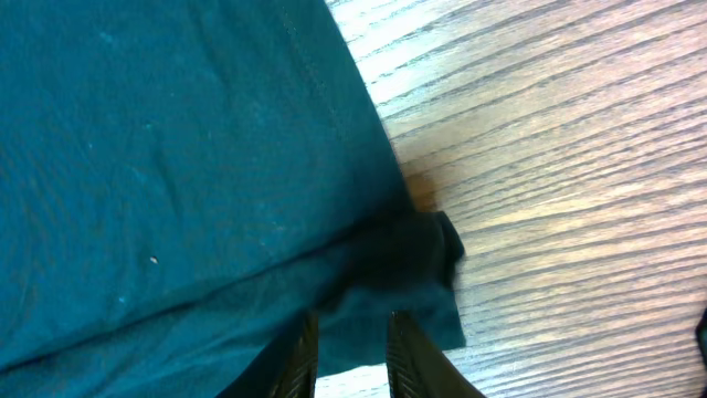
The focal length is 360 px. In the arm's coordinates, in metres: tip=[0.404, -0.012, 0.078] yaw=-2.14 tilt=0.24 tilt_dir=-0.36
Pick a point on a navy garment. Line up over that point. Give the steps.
Navy garment: pixel (210, 215)
Going straight down, the gripper lands at: (359, 235)
Offset right in the picture ~ -0.076 m
Offset up in the picture ~ 0.008 m
Picture right, in the arm's axes = (cos(yaw), sin(yaw)) = (cos(-2.14), sin(-2.14)) = (-0.539, -0.842)
Picture up, in the arm's axes = (-sin(yaw), cos(yaw)) = (0.842, -0.539)
Move = offset right * picture right + offset up * picture up = -0.076 * (-0.539, -0.842) + 0.008 * (0.842, -0.539) = (0.048, 0.060) m
Target = tip + move = (0.404, -0.012) + (0.048, 0.060) = (0.452, 0.048) m
Distance to move = sqrt(0.048**2 + 0.060**2) = 0.077 m
Lined up already (within 0.02 m)? 0.077 >= 0.02, so no
